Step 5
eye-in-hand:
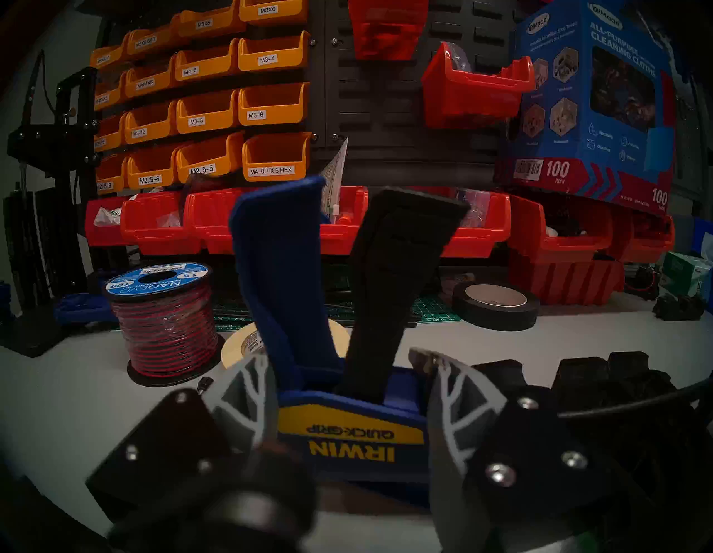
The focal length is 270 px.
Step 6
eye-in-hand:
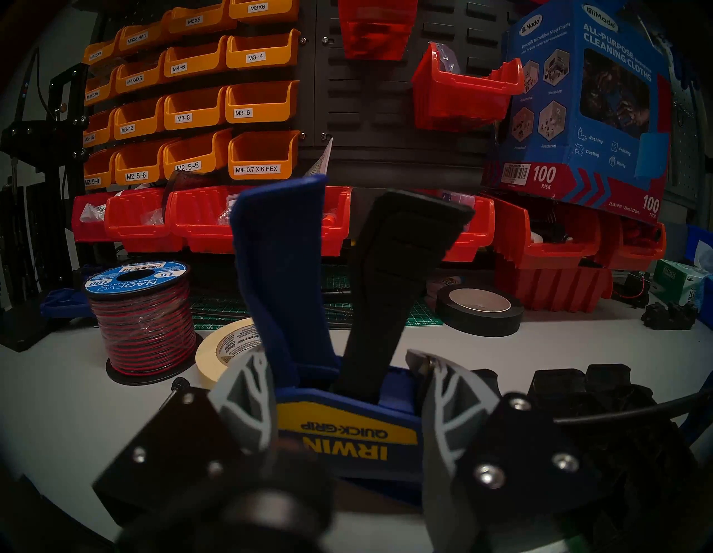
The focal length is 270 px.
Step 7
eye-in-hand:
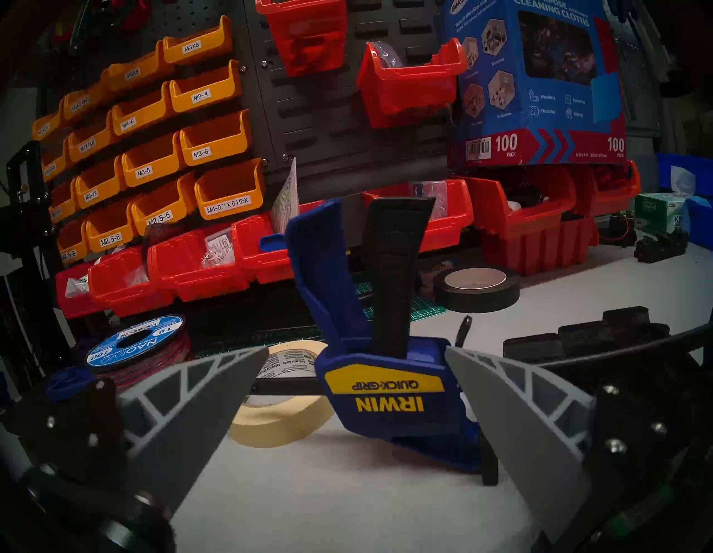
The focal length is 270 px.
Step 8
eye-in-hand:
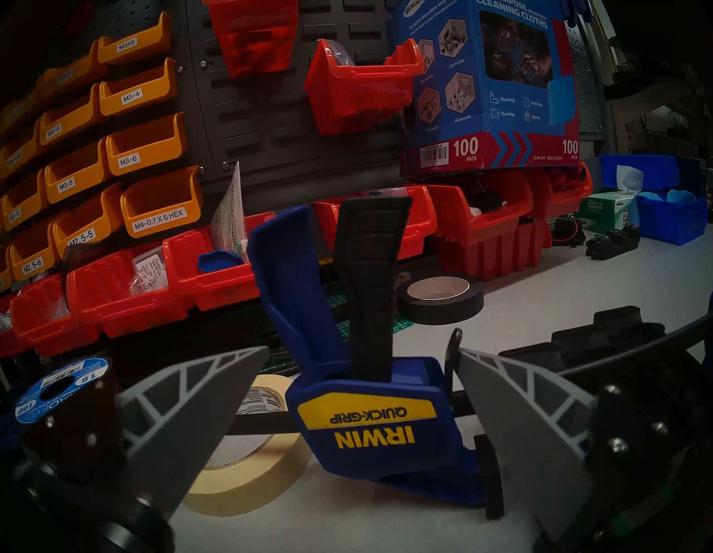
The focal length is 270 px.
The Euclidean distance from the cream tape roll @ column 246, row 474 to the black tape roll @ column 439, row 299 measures twenty-six centimetres.
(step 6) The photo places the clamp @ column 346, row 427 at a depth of ten centimetres.
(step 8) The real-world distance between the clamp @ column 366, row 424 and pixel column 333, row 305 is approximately thirty centimetres.
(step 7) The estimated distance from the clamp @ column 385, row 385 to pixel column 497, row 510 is nine centimetres.
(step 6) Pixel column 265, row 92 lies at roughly thirty-seven centimetres from the camera.
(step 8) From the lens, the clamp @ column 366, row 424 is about ten centimetres away.
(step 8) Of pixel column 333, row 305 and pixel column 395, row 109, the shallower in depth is pixel column 395, row 109.
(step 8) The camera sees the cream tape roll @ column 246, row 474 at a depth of fourteen centimetres.
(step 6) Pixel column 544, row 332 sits thirty-two centimetres from the camera.
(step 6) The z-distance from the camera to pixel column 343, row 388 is eleven centimetres.
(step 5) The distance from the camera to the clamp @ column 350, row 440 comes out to eleven centimetres.
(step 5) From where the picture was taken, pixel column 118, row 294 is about nineteen centimetres away.
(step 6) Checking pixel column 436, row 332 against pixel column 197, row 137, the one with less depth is pixel column 436, row 332.
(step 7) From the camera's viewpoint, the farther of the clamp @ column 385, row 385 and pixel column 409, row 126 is pixel column 409, row 126.
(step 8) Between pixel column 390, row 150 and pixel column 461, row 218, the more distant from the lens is pixel column 390, row 150.
